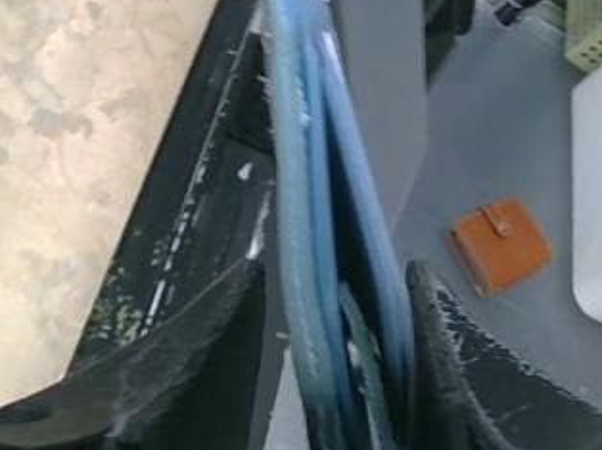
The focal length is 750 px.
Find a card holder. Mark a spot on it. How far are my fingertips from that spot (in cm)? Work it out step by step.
Where the fingertips would meet: at (336, 277), depth ≈ 14.8 cm
Card holder: at (503, 246), depth ≈ 74.0 cm
Forward = object depth − fingertip depth = 74.0 − 14.8 = 59.2 cm
Right of the fingertips ≈ 13.2 cm
Down from the fingertips ≈ 6.8 cm
Total distance = √(forward² + right² + down²) = √(59.2² + 13.2² + 6.8²) = 61.0 cm
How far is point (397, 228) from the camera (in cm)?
70.6
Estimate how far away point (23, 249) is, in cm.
52.9
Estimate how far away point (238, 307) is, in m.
0.117
